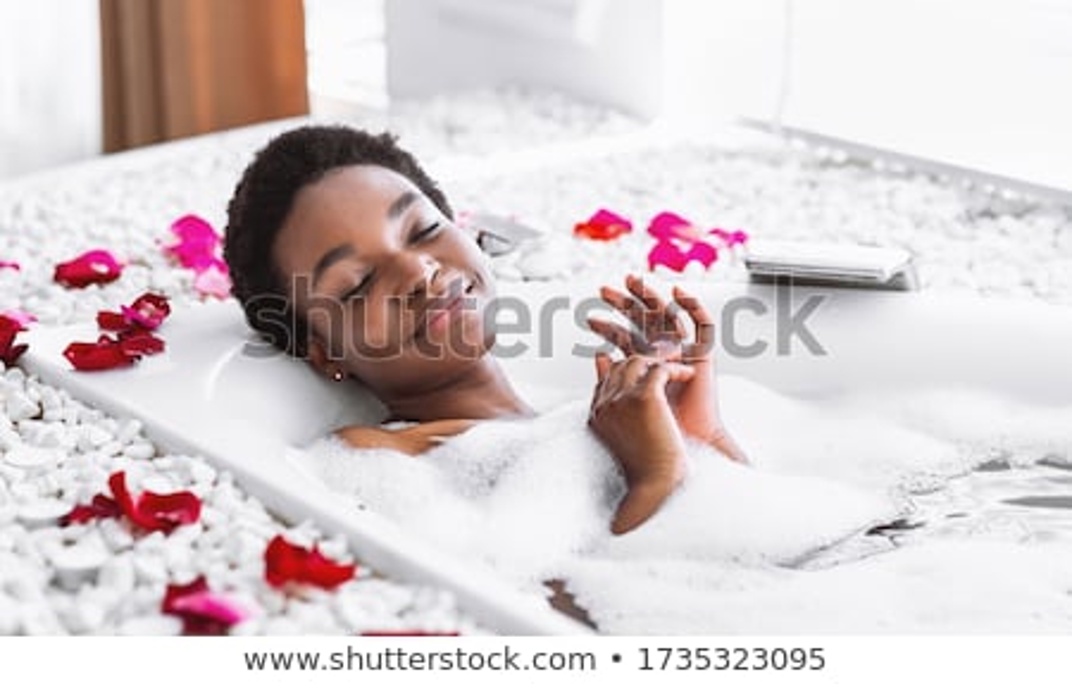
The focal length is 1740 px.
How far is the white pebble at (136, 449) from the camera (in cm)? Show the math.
Edge pixels: (121, 451), (156, 450)
Physical size ≈ 3.8 cm
Size in the image = √((156 − 121)² + (451 − 450)²) = 35 px
Depth = focal length × physical size / size in the image = 1740 × 3.8 / 35 = 188.9 cm
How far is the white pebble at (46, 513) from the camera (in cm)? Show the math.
Edge pixels: (15, 515), (70, 509)
Physical size ≈ 5.4 cm
Size in the image = √((70 − 15)² + (515 − 509)²) = 55 px
Depth = focal length × physical size / size in the image = 1740 × 5.4 / 55 = 170.8 cm
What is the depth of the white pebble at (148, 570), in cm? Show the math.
Edge pixels: (135, 569), (167, 569)
Physical size ≈ 2.9 cm
Size in the image = 167 − 135 = 32 px
Depth = focal length × physical size / size in the image = 1740 × 2.9 / 32 = 157.7 cm
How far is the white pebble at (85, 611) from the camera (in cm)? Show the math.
Edge pixels: (85, 592), (85, 634)
Physical size ≈ 3.6 cm
Size in the image = 634 − 592 = 42 px
Depth = focal length × physical size / size in the image = 1740 × 3.6 / 42 = 149.1 cm
